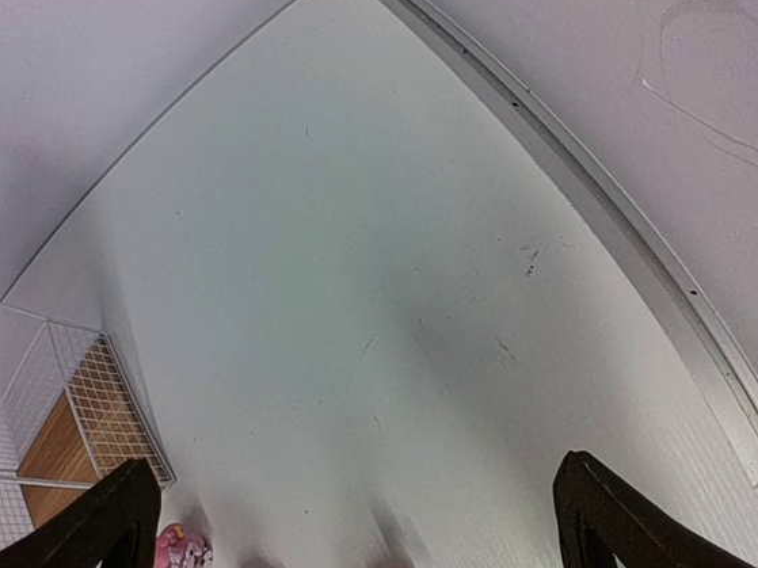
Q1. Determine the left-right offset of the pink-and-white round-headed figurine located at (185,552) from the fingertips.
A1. 13.6 centimeters left

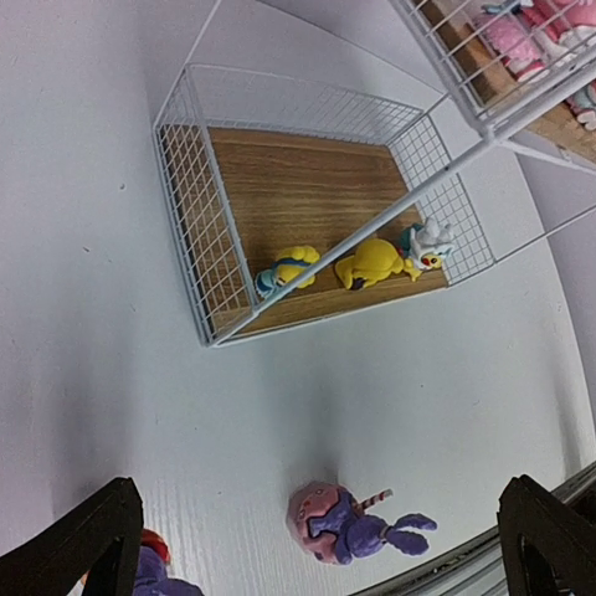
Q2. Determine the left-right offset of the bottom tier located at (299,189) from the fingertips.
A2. 2.2 centimeters left

